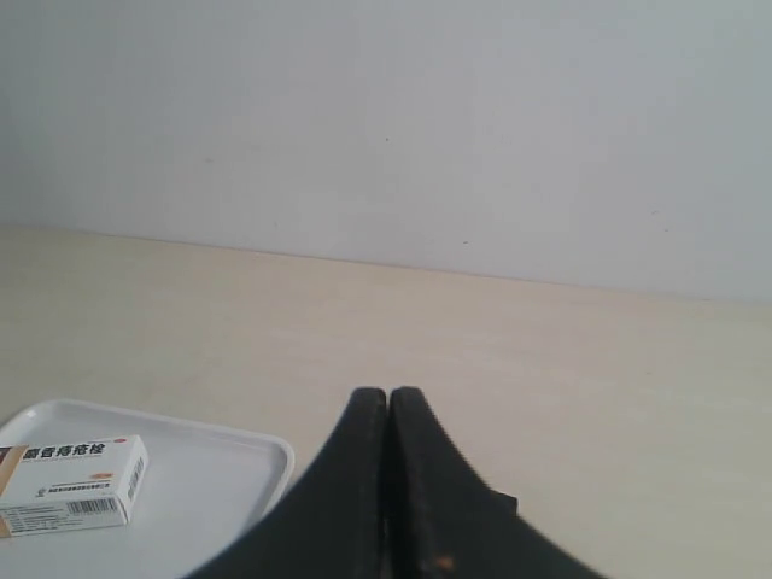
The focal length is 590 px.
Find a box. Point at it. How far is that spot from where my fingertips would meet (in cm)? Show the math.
Where the fingertips would meet: at (381, 423), depth ≈ 12.0 cm
Box: at (72, 484), depth ≈ 41.5 cm
Ahead = object depth − fingertip depth = 41.5 − 12.0 = 29.5 cm
Right of the fingertips ≈ -21.5 cm
Down from the fingertips ≈ 11.9 cm
Total distance = √(ahead² + right² + down²) = √(29.5² + (-21.5)² + 11.9²) = 38.4 cm
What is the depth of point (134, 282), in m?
0.72
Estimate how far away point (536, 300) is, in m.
0.67
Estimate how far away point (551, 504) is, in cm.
43.6
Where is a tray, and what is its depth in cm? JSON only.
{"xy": [229, 466], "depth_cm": 47.1}
